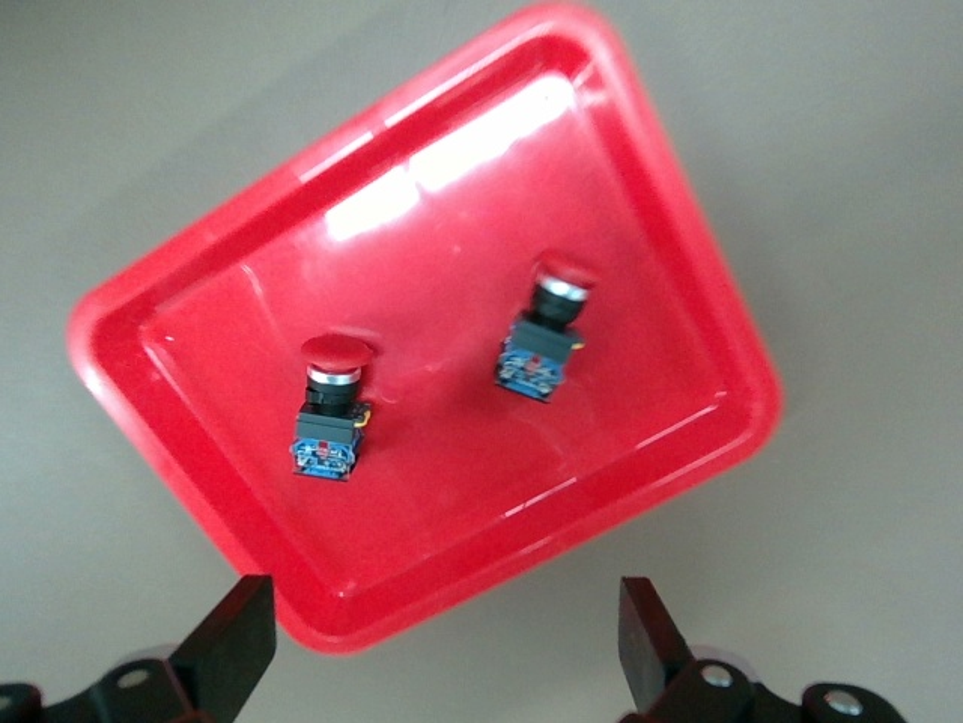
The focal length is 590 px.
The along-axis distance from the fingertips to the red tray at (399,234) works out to 172 millimeters.
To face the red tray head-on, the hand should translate 38 millimeters to the left and 122 millimeters up.
